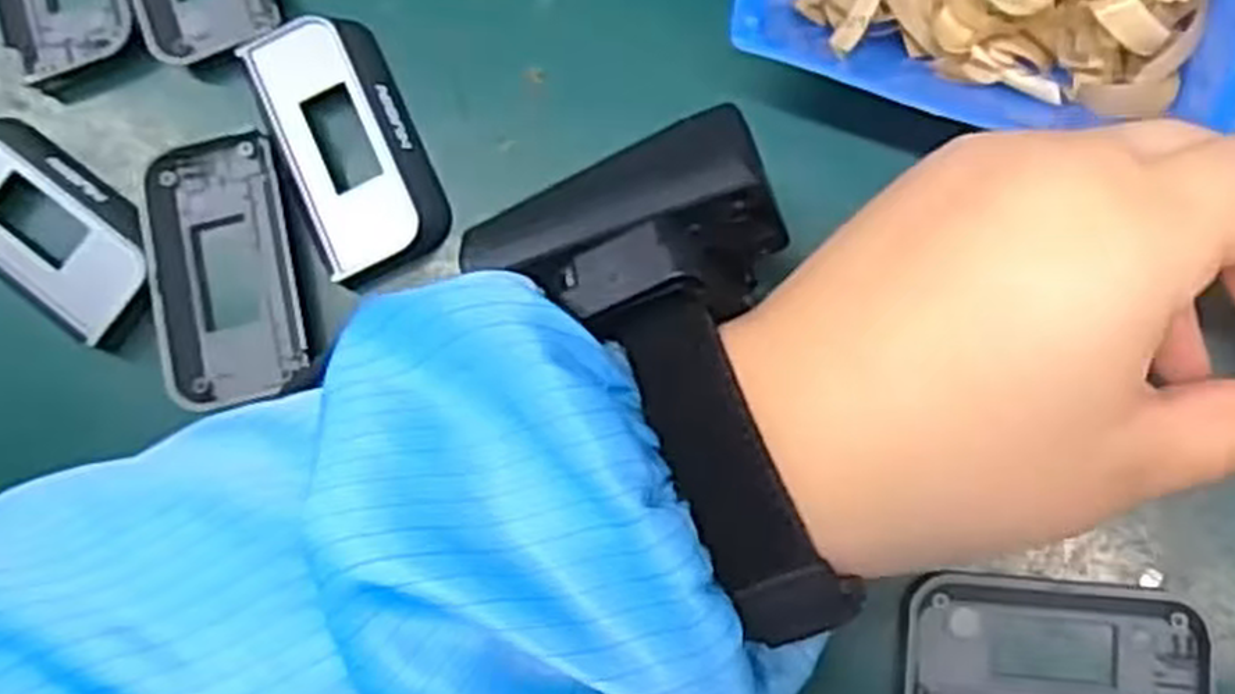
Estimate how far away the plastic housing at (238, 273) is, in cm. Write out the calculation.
Edge pixels: (198, 143), (245, 403)
Physical size ~ 7.4 cm
Size in pixels = sqrt((245 - 198)**2 + (403 - 143)**2) = 264 px
Focal length ~ 1110 px
Distance = focal length * physical size / size in pixels = 1110 * 7.4 / 264 = 31.1 cm
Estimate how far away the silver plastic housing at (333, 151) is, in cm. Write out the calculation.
Edge pixels: (293, 19), (399, 265)
Physical size ~ 7.5 cm
Size in pixels = sqrt((399 - 293)**2 + (265 - 19)**2) = 268 px
Distance = focal length * physical size / size in pixels = 1110 * 7.5 / 268 = 31.1 cm
